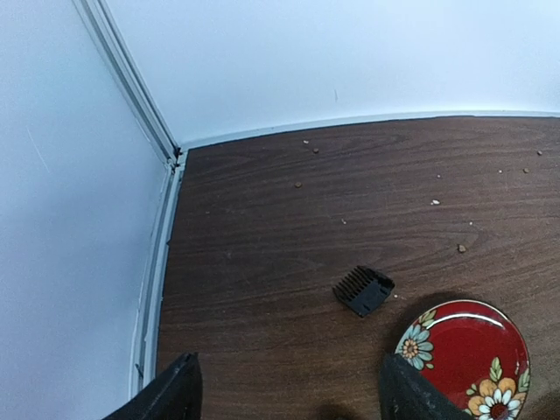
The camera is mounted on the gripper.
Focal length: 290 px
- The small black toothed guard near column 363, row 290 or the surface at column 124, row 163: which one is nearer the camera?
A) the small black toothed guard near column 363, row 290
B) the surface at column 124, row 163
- A
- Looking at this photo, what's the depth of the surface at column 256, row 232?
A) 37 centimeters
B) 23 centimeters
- A
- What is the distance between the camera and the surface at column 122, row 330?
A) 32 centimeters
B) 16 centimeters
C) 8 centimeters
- A
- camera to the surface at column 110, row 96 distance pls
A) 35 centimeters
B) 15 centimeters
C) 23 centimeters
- A
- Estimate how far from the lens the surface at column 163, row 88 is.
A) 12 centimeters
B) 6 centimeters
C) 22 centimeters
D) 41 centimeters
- D
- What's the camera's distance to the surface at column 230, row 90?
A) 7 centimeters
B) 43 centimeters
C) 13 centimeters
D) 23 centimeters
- B
